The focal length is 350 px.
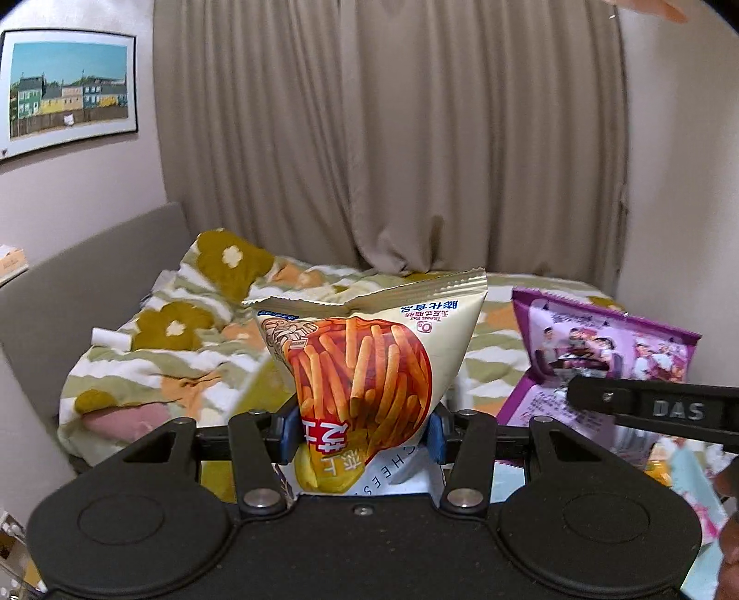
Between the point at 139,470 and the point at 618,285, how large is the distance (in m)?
1.724

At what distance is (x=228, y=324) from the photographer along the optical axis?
3.716 feet

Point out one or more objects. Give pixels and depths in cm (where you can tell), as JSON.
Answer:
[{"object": "purple bag", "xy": [596, 365]}, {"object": "cream snack bag", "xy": [370, 369], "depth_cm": 11.9}, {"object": "grey headboard", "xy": [93, 286], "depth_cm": 92.0}]

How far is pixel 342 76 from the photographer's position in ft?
3.512

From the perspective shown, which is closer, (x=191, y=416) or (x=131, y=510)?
(x=131, y=510)

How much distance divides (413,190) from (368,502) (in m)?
1.360

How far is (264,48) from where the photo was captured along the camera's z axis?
107.6 centimetres

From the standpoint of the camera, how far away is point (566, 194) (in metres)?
1.205

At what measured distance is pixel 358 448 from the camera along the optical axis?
0.116m

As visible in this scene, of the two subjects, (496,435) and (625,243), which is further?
(625,243)

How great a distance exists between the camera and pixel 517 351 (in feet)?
2.924

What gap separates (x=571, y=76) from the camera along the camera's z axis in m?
0.944

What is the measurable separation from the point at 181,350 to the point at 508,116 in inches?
57.81

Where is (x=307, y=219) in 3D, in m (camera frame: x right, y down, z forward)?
(-0.249, -0.454, 1.482)

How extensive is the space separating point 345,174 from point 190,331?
0.844 metres

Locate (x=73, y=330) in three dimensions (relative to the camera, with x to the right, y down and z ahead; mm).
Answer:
(-953, 34, 832)

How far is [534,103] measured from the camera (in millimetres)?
1057

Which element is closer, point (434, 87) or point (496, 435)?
point (496, 435)
